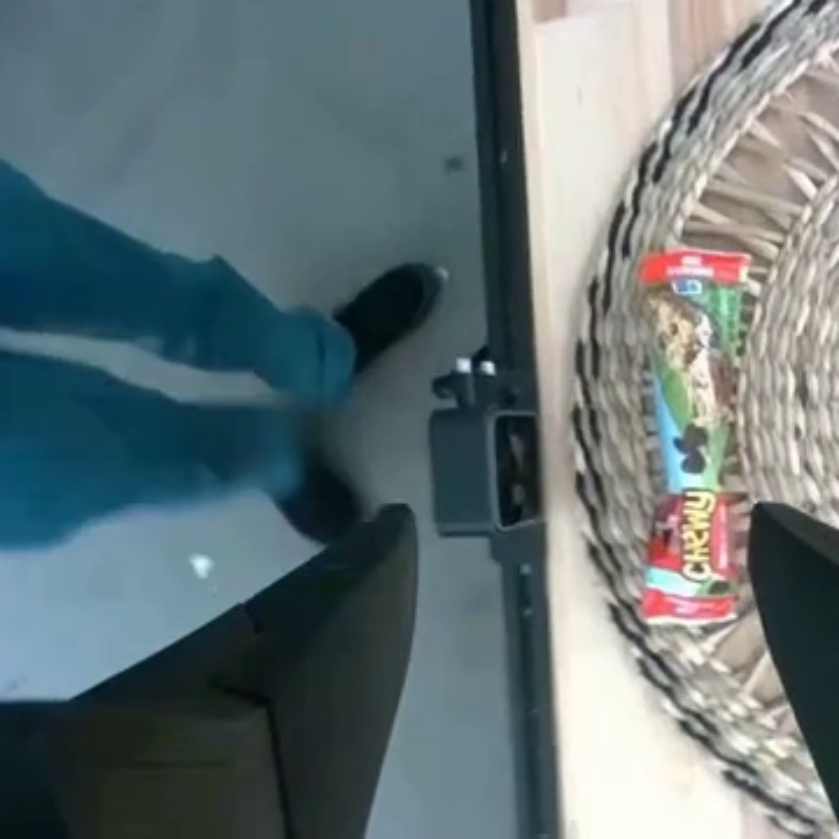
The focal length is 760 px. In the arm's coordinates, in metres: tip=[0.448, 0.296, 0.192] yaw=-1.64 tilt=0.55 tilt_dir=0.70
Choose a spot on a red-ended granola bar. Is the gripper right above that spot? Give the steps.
Red-ended granola bar: pixel (695, 434)
Spot straight below the gripper: (757, 477)
Offset right in the picture ≈ -0.017 m
Offset up in the picture ≈ 0.016 m
Picture right, in the arm's axes = (cos(yaw), sin(yaw)) = (cos(-1.64), sin(-1.64)) = (-0.069, -0.998)
Picture up, in the arm's axes = (-sin(yaw), cos(yaw)) = (0.998, -0.069)
Move = offset right × picture right + offset up × picture up = -0.017 × (-0.069, -0.998) + 0.016 × (0.998, -0.069) = (0.017, 0.016) m
Target = tip + move = (0.448, 0.296) + (0.017, 0.016) = (0.465, 0.312) m
Length of the move = √(0.017² + 0.016²) = 0.023 m
Lined up (within 0.02 m)? 0.023 ≥ 0.02, so no
